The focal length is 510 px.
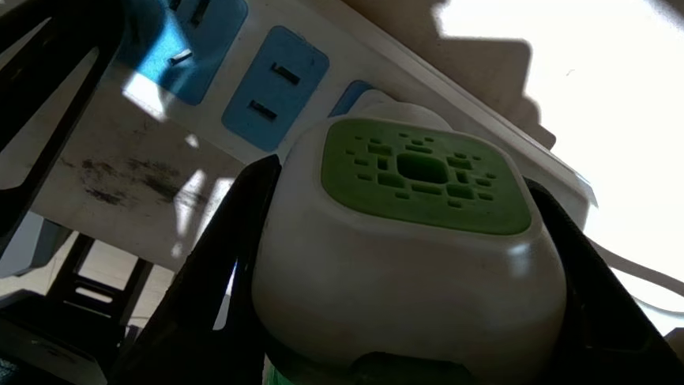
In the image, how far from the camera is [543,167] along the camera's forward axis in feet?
0.60

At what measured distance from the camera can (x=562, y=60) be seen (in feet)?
0.56

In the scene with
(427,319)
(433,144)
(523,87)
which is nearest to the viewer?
(427,319)

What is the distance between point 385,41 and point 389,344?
10.7cm

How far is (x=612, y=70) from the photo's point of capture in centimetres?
17.5

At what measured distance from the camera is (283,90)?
0.15 meters

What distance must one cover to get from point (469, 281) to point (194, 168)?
0.14 meters

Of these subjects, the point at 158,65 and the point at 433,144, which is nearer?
the point at 433,144

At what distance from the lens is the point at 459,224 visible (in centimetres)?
8.0

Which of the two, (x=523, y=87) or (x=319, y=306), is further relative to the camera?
(x=523, y=87)

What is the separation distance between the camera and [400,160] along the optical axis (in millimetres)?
92

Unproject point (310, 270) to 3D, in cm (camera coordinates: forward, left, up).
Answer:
(7.7, 0.5, -1.2)

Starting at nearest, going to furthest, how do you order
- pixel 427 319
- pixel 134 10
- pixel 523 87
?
pixel 427 319 → pixel 134 10 → pixel 523 87

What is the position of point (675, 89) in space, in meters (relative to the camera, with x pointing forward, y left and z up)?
(0.179, -0.119, 0.037)

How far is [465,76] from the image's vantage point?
6.80 inches

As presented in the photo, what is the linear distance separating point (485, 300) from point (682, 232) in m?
0.18

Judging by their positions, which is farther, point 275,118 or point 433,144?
point 275,118

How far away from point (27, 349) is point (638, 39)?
0.20 meters

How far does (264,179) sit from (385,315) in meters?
0.04

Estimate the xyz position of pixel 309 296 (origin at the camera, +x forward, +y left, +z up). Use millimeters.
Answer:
(76, 5, -15)

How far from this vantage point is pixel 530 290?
77mm

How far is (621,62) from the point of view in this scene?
17.4cm

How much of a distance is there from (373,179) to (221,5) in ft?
0.27
